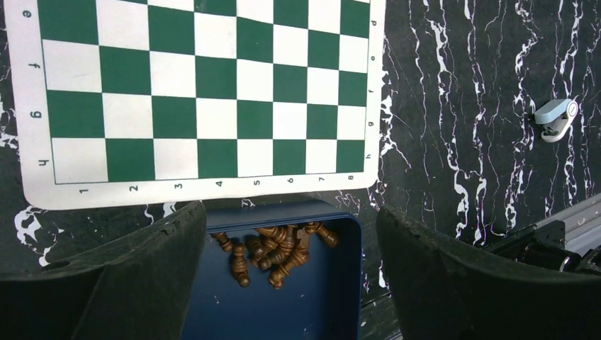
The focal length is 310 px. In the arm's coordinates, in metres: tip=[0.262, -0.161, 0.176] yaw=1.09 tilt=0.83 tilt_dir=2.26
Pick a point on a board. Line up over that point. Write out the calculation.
Board: pixel (193, 99)
Going straight down, the gripper lands at: (225, 171)
Offset right in the picture ≈ -0.028 m
Offset up in the picture ≈ 0.067 m
Picture right, in the arm's axes = (cos(yaw), sin(yaw)) = (cos(1.09), sin(1.09)) = (0.462, 0.887)
Picture up, in the arm's axes = (-sin(yaw), cos(yaw)) = (-0.887, 0.462)
Move = offset right · picture right + offset up · picture up = -0.028 · (0.462, 0.887) + 0.067 · (-0.887, 0.462) = (-0.072, 0.006) m
Goal = tip + move = (0.262, -0.161) + (-0.072, 0.006) = (0.190, -0.155) m
Distance to move = √((-0.072)² + 0.006²) = 0.072 m
Lined up before the move (within 0.02 m)? 0.072 ≥ 0.02, so no
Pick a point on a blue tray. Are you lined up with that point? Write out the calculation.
Blue tray: pixel (310, 311)
Going straight down, the gripper lands at: (225, 171)
Offset right in the picture ≈ 0.093 m
Offset up in the picture ≈ -0.168 m
Picture right, in the arm's axes = (cos(yaw), sin(yaw)) = (cos(1.09), sin(1.09)) = (0.462, 0.887)
Picture up, in the arm's axes = (-sin(yaw), cos(yaw)) = (-0.887, 0.462)
Move = offset right · picture right + offset up · picture up = 0.093 · (0.462, 0.887) + (-0.168) · (-0.887, 0.462) = (0.192, 0.005) m
Goal = tip + move = (0.262, -0.161) + (0.192, 0.005) = (0.454, -0.156) m
Distance to move = √(0.192² + 0.005²) = 0.192 m
Lined up (within 0.02 m)? 0.192 ≥ 0.02, so no
